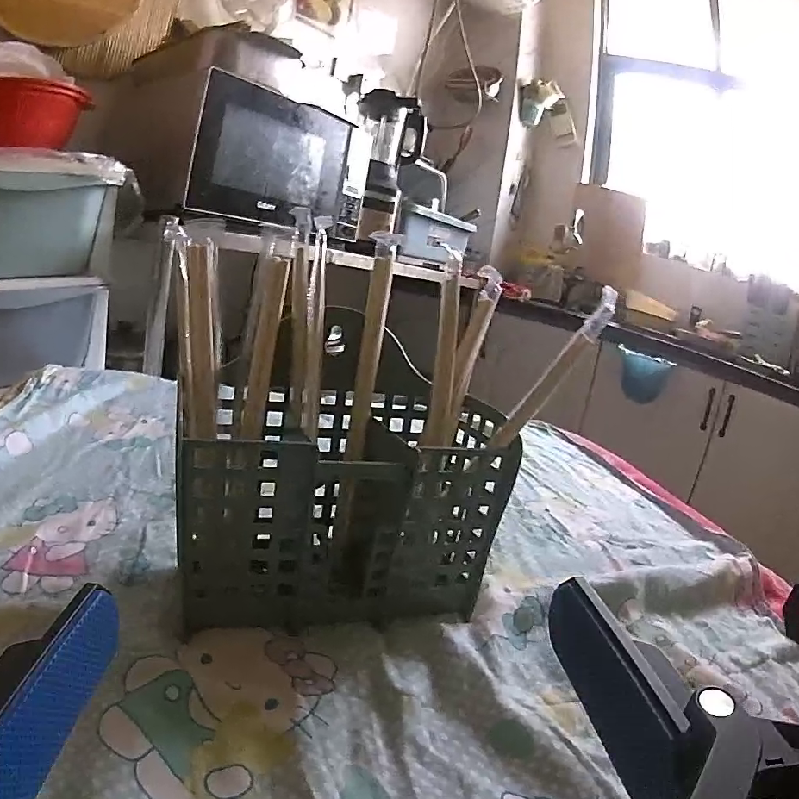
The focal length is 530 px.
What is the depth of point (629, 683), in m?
0.071
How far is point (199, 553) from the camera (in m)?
0.240
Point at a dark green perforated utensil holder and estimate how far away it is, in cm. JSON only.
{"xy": [266, 553], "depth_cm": 25.1}
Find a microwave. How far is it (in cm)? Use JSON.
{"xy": [209, 141], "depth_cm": 73.8}
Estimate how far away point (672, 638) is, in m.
0.285
